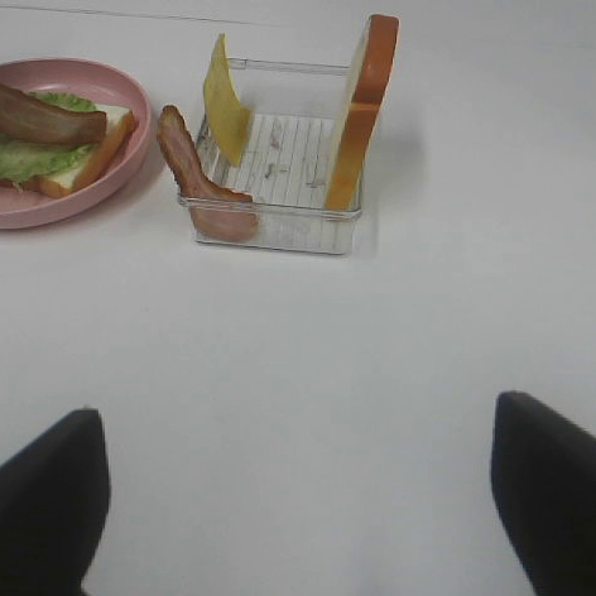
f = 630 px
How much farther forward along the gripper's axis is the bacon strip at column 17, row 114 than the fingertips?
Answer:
~0.392 meters
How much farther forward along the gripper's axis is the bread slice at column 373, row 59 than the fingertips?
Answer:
~0.324 meters
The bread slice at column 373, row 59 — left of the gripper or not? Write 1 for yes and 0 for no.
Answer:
0
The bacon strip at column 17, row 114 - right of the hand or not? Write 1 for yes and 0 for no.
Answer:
0
